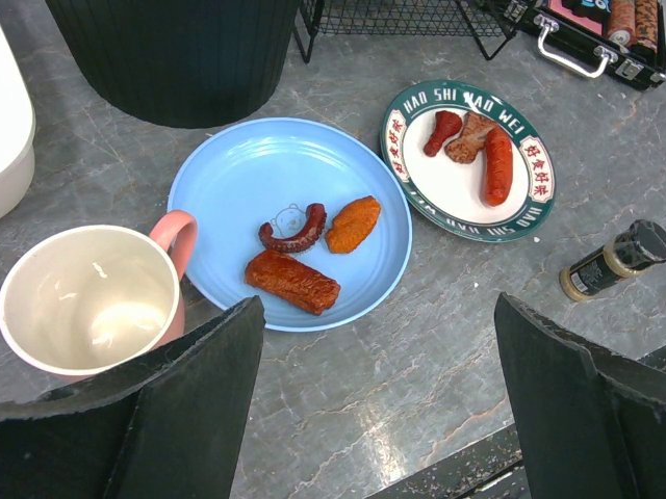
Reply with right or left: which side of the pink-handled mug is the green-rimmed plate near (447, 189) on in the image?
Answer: Right.
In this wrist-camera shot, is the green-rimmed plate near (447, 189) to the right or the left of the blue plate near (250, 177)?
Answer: Right.
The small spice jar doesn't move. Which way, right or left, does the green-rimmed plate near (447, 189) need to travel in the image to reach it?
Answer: Right.
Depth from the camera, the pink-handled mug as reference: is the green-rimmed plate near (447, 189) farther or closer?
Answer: Farther.
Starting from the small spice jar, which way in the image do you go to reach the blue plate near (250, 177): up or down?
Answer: Up.
